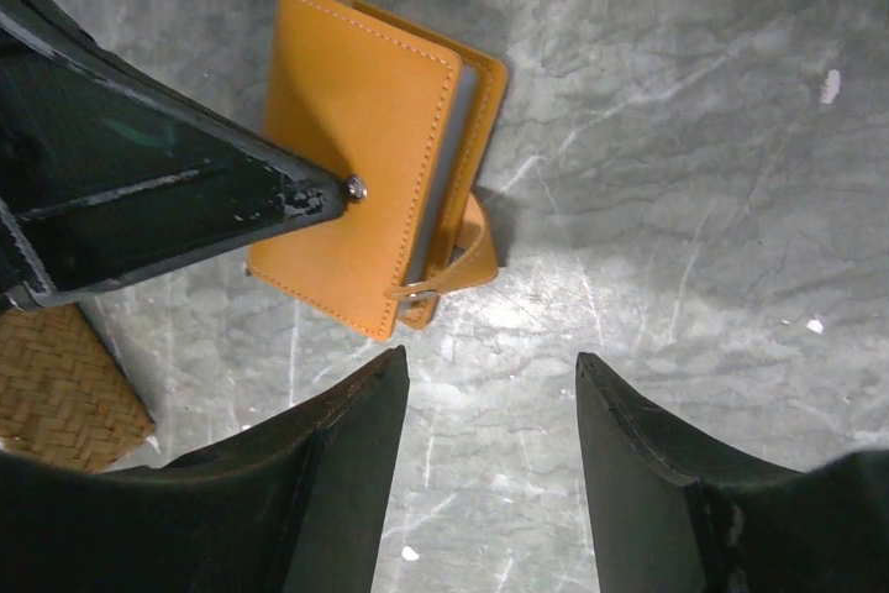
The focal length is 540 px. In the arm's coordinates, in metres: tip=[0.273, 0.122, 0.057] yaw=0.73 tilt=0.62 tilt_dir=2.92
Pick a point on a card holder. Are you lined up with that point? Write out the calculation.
Card holder: pixel (371, 74)
Where the gripper would land if lowered straight down: (545, 300)
Offset right in the picture ≈ -0.047 m
Offset up in the picture ≈ 0.075 m
Picture right, in the arm's axes = (cos(yaw), sin(yaw)) = (cos(0.73), sin(0.73)) = (0.745, 0.667)
Picture up, in the arm's axes = (-sin(yaw), cos(yaw)) = (-0.667, 0.745)
Move = offset right × picture right + offset up × picture up = -0.047 × (0.745, 0.667) + 0.075 × (-0.667, 0.745) = (-0.085, 0.025) m
New position = tip + move = (0.273, 0.122) + (-0.085, 0.025) = (0.188, 0.147) m
Distance to move = √((-0.085)² + 0.025²) = 0.089 m
Lined up (within 0.02 m)? 0.089 ≥ 0.02, so no
